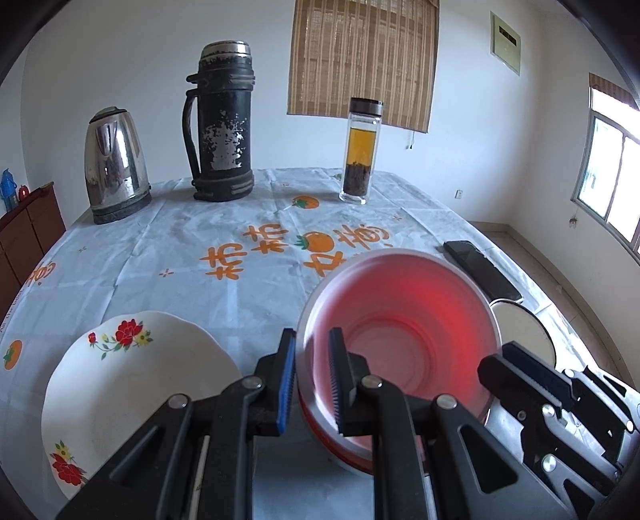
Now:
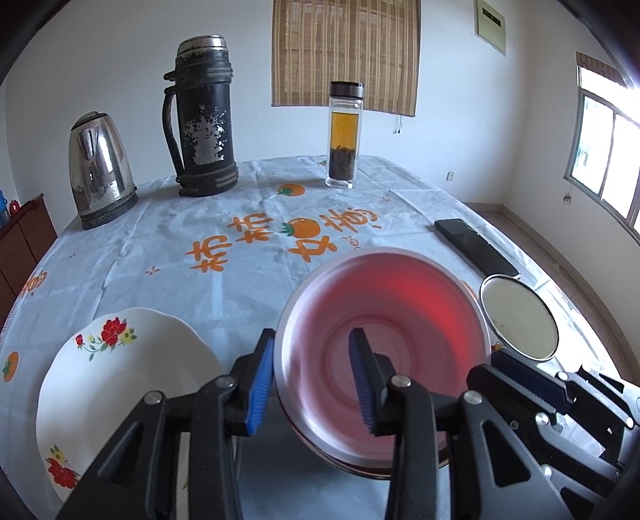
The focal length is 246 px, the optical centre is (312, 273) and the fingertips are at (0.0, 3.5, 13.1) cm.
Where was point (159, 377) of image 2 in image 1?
[174, 380]
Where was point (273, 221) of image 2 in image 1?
[287, 233]
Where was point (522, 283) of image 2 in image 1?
[524, 307]
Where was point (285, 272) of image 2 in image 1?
[299, 285]
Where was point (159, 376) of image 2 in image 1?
[175, 380]
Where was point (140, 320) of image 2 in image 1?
[156, 323]
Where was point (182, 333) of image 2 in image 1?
[200, 338]
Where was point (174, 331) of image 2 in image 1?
[191, 336]
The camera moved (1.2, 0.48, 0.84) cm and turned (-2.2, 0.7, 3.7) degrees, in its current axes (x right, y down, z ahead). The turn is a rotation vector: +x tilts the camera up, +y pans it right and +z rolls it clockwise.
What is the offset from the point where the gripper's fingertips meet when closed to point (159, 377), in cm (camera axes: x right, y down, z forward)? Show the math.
In image 1: (174, 380)
Lens distortion: too large to triangulate
Estimated depth ≈ 14.1 cm
Right of the camera ≈ -11.2 cm
Down from the camera ≈ 7.5 cm
Offset = (right, down, depth) - fingertips = (-11.2, 7.5, 14.1) - (0.0, 3.5, 13.1) = (-11.2, 4.0, 1.0) cm
Is that point where the fingertips would close? no
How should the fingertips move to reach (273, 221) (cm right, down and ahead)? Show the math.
In image 1: (287, 233)
Lens distortion: small
Without the rotation = (287, 233) rotated by (2.2, -0.7, -3.7) degrees = (281, 225)
Parallax in x = 281 - 273 = 8 px, too small to triangulate
Estimated depth ≈ 34.4 cm
Right of the camera ≈ -5.7 cm
Down from the camera ≈ -7.4 cm
Offset = (right, down, depth) - fingertips = (-5.7, -7.4, 34.4) - (0.0, 3.5, 13.1) = (-5.7, -10.9, 21.3) cm
Is that point where the fingertips would close? no
